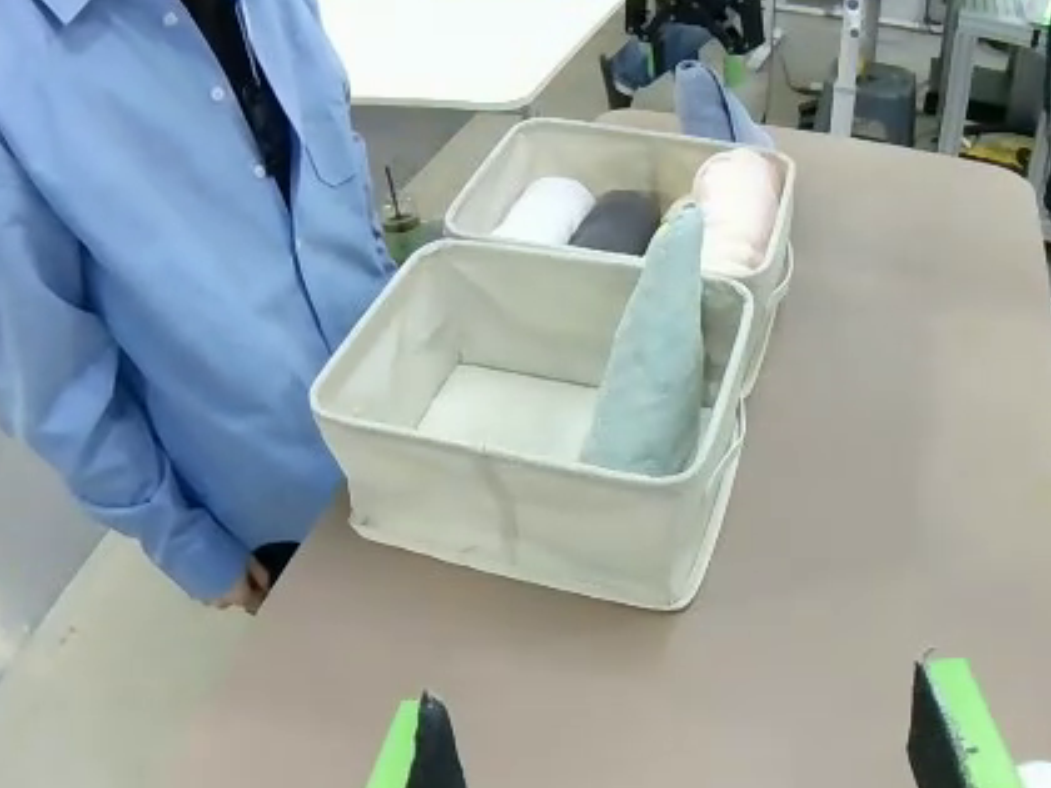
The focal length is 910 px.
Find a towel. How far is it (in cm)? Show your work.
Position in the image: (649, 401)
Opposite edges: (618, 330), (700, 352)
Span in pixels = sqrt((700 - 618)**2 + (352 - 330)**2) = 85 px
True span ~ 6.3 cm
Distance = focal length * true span / span in pixels = 910 * 6.3 / 85 = 67.4 cm
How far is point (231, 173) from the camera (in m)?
0.684
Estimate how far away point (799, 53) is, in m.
3.600
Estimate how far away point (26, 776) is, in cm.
143.1
